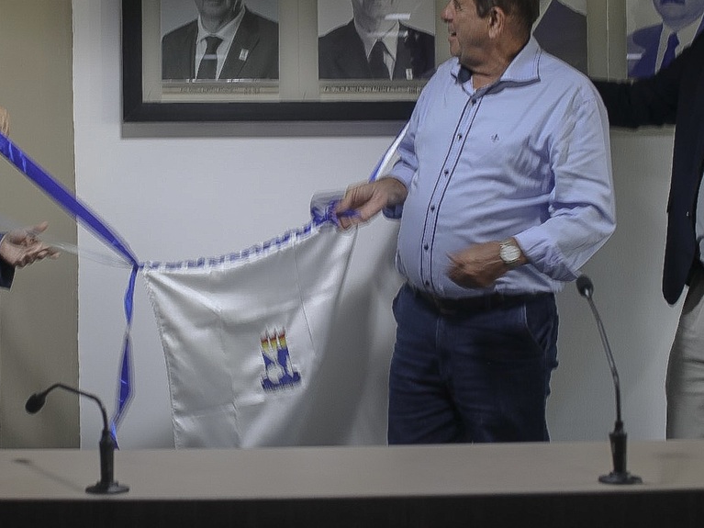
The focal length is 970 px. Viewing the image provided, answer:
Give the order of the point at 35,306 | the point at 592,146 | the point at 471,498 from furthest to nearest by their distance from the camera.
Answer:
1. the point at 35,306
2. the point at 592,146
3. the point at 471,498

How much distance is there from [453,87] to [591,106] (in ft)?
1.23

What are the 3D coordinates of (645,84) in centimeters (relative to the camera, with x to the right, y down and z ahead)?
(83, -51, 281)

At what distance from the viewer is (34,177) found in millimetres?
2463

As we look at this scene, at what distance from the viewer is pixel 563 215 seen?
2.40 meters

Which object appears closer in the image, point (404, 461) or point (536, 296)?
point (404, 461)

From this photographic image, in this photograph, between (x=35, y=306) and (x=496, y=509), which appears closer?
(x=496, y=509)

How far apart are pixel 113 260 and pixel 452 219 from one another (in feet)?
3.17

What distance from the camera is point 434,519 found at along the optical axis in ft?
4.48

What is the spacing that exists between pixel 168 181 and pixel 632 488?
6.26ft

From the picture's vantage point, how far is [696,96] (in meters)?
2.57

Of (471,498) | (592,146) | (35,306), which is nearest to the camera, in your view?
(471,498)

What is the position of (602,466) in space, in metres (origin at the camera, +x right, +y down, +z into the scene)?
(0.39, 0.31, 1.58)

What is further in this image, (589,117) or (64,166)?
(64,166)

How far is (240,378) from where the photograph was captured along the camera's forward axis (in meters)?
2.68

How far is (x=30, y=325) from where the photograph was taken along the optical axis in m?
2.90

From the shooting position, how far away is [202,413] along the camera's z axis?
268 cm

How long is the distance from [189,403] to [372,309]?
0.66 metres

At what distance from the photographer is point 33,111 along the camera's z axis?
2.84 meters

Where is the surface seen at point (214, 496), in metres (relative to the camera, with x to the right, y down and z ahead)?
(-0.19, 0.32, 1.35)

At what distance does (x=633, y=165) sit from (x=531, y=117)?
28.8 inches

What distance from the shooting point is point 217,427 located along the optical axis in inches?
106

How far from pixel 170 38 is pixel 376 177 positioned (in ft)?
2.58
